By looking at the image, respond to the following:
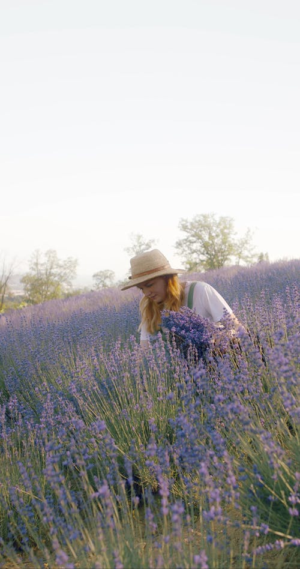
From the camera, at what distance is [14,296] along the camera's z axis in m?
24.5

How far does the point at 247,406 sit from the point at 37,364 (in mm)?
2788

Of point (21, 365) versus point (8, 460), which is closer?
point (8, 460)

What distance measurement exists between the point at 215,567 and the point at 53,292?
23177mm

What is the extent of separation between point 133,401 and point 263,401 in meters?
0.85

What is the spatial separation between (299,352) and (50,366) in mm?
2690

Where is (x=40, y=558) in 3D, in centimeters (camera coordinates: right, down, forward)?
(-49, 121, 219)

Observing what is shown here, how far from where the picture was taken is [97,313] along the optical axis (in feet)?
21.5

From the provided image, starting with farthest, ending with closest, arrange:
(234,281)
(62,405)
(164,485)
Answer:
(234,281)
(62,405)
(164,485)

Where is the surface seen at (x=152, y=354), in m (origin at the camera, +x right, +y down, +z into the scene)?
(0.01, 0.42, 2.96)

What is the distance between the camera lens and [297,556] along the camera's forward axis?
5.75ft

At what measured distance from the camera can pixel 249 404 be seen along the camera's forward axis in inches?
98.5

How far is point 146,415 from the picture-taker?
2.86 m

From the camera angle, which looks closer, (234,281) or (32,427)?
(32,427)

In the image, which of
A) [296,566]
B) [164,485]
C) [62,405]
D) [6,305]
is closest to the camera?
[164,485]

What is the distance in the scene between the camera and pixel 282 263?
954 centimetres

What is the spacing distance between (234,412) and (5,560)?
52.5 inches

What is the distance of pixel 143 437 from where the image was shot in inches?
109

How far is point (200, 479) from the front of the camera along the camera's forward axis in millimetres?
1927

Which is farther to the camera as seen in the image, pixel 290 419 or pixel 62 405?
pixel 62 405

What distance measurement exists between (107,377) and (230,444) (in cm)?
141

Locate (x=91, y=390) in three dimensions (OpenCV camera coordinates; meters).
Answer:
(-0.37, 0.67, 3.11)

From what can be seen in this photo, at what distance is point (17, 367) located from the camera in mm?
5184
